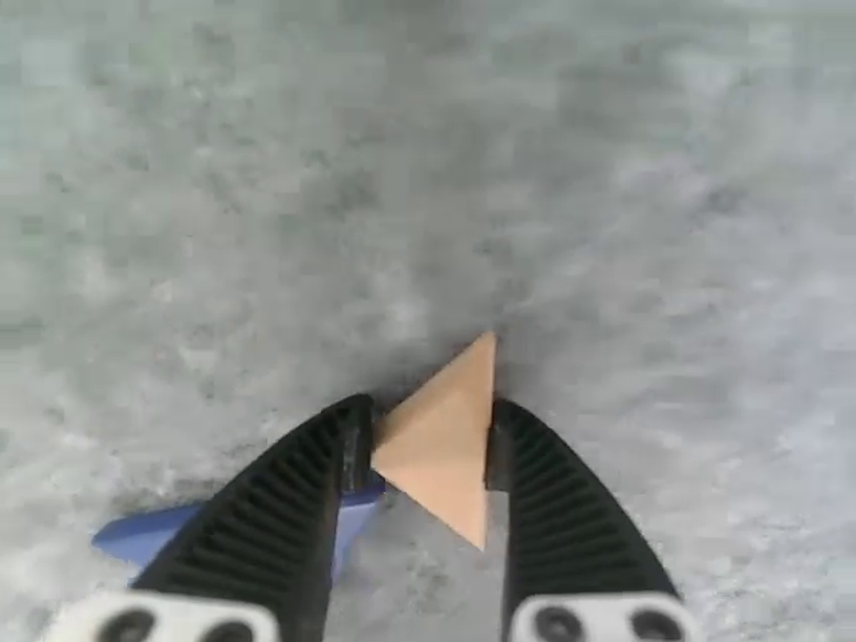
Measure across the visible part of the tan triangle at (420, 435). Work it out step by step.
Actual size ≈ 2.2 cm
Opposite edges: (374, 433), (487, 440)
Apparent size = √((487 − 374)² + (440 − 433)²) = 113 px
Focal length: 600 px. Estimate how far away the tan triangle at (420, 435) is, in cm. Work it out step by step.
Distance = focal length × actual size ÷ apparent size = 600 × 2.2 ÷ 113 = 11.7 cm
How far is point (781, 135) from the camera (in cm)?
9.7
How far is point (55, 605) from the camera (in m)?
0.154
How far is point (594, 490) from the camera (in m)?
0.099
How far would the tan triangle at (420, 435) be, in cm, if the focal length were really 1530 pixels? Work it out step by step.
Distance = focal length × actual size ÷ apparent size = 1530 × 2.2 ÷ 113 = 29.8 cm
